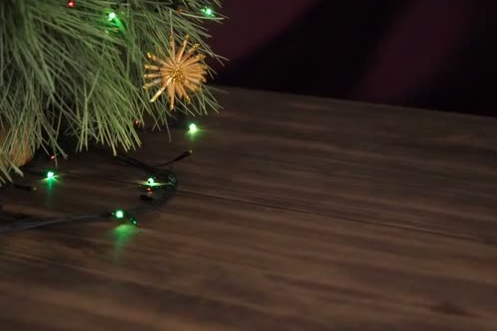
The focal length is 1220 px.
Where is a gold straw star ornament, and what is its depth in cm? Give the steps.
Position in the image: (177, 73)
Edge pixels: (150, 100), (201, 54)
Apparent size = √((201 − 150)² + (100 − 54)²) = 69 px
Physical size ≈ 5.5 cm
Distance = focal length × physical size ÷ apparent size = 1220 × 5.5 ÷ 69 = 97.2 cm
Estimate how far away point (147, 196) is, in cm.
90.4
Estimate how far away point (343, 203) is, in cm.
91.8
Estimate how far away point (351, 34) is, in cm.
127.5
